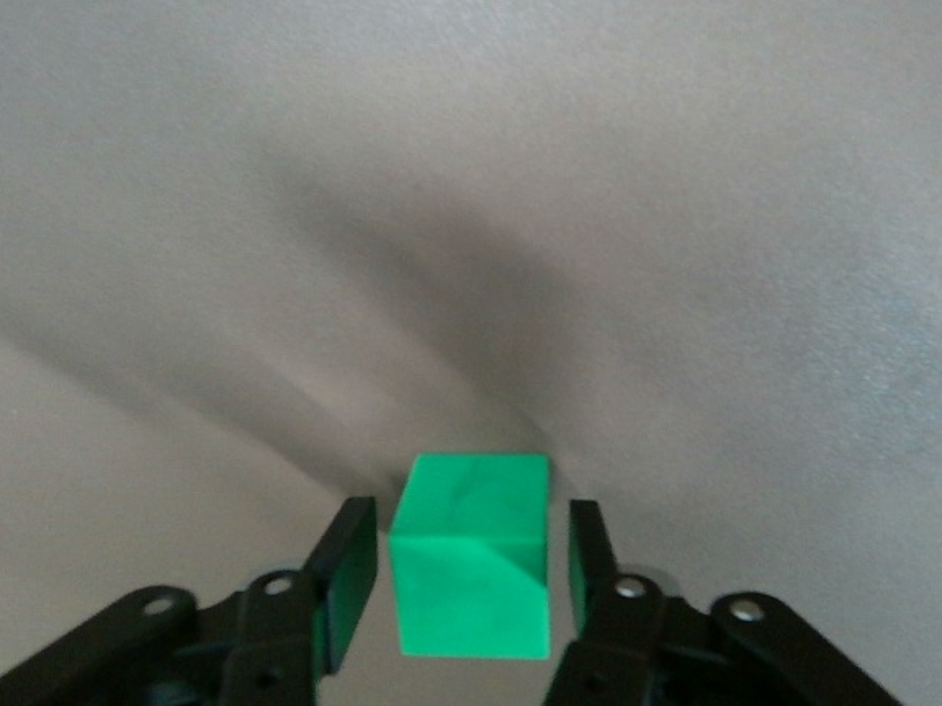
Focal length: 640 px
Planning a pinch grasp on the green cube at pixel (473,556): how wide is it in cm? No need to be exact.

approx. 3 centimetres

